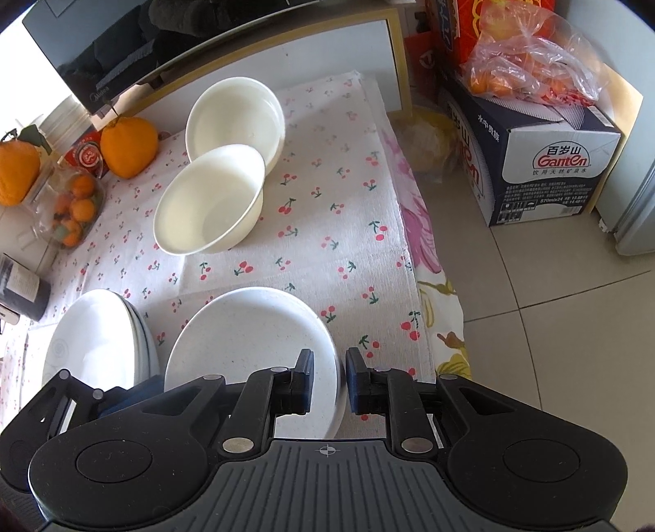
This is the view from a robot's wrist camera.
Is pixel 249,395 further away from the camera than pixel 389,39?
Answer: No
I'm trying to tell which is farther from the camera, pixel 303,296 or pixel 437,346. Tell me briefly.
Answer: Pixel 303,296.
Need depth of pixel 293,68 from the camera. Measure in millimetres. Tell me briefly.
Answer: Roughly 361 millimetres.
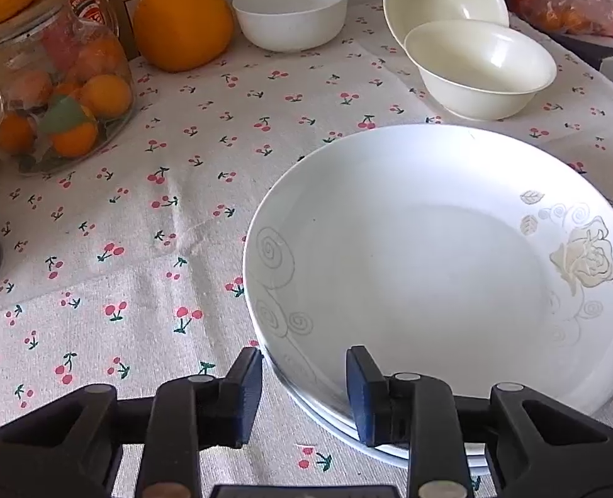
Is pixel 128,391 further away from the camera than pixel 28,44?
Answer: No
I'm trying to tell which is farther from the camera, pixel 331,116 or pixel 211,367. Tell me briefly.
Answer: Pixel 331,116.
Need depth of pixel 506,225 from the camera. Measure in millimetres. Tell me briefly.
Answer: Roughly 216 millimetres.
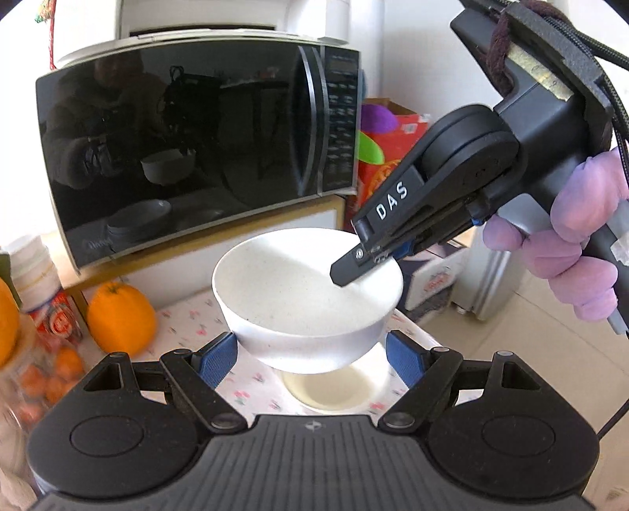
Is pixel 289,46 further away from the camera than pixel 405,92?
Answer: No
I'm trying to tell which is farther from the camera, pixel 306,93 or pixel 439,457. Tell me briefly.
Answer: Pixel 306,93.
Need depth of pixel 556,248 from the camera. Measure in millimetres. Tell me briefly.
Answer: Roughly 93 millimetres.
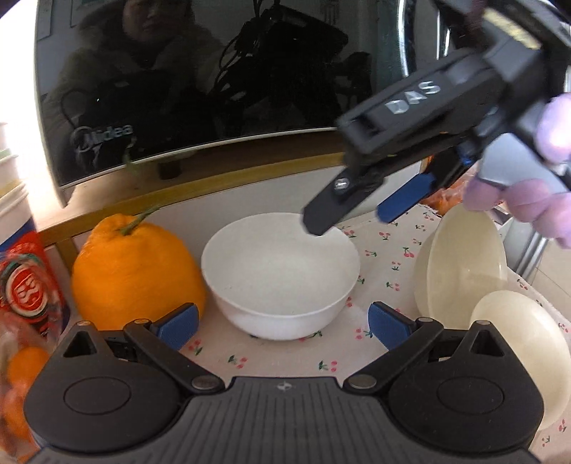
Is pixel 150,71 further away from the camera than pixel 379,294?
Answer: No
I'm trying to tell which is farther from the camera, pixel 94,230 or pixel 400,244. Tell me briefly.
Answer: Pixel 400,244.
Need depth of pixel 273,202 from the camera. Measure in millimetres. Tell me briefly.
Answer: Roughly 296 millimetres.
